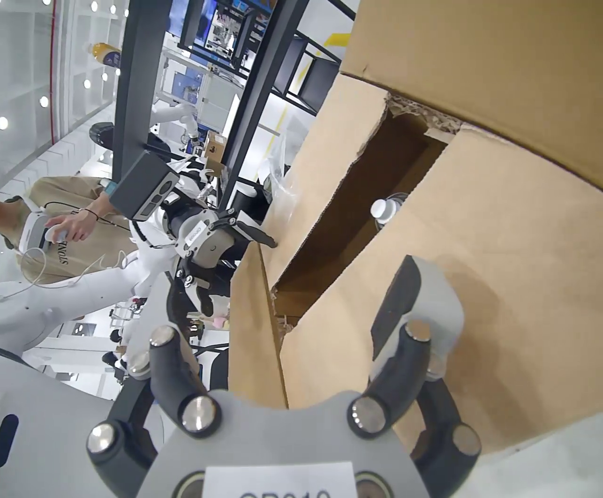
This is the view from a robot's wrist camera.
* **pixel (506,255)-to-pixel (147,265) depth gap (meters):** 0.410
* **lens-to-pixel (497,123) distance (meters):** 0.097
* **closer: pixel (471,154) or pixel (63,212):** pixel (471,154)
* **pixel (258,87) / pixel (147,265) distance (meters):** 0.594
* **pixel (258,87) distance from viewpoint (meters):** 0.680
